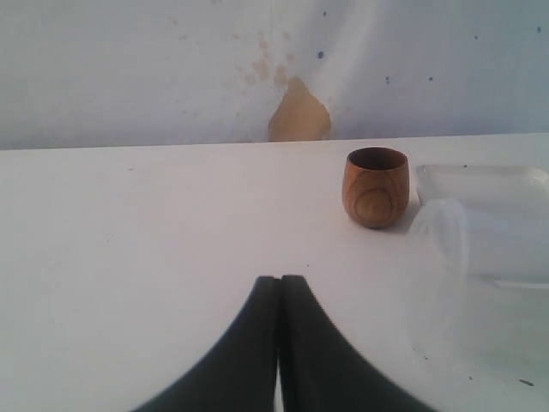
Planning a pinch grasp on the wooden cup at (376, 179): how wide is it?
6.1 centimeters
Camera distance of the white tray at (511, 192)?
46.1 centimeters
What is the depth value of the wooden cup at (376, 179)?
38.6 centimeters
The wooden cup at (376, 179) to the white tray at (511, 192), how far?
18.1 centimeters
